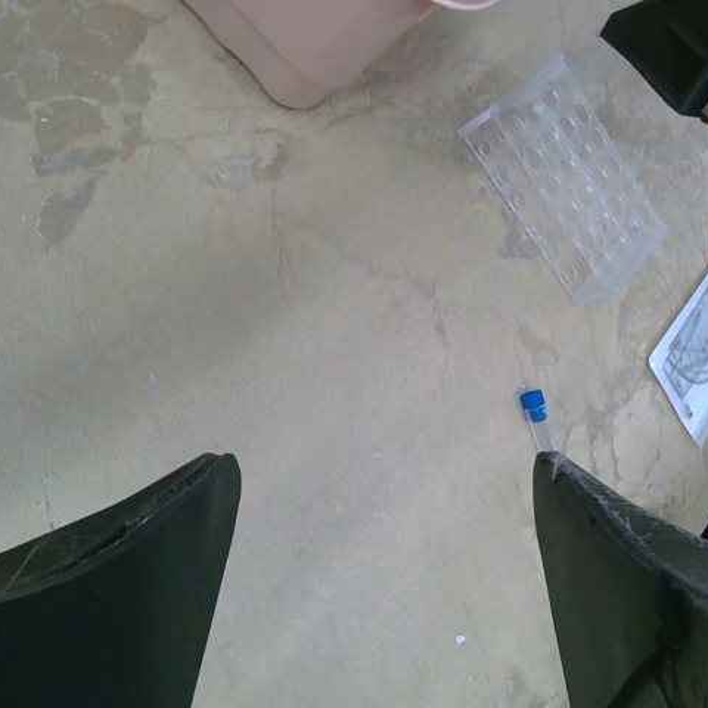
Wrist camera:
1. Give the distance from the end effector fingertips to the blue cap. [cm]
23.3
